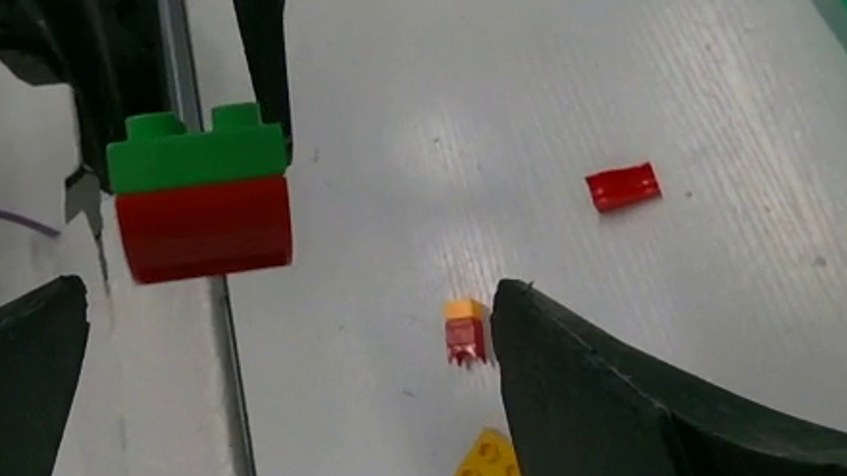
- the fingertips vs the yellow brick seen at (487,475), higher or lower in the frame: higher
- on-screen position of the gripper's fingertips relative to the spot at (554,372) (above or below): above
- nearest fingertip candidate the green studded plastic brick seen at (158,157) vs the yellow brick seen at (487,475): the green studded plastic brick
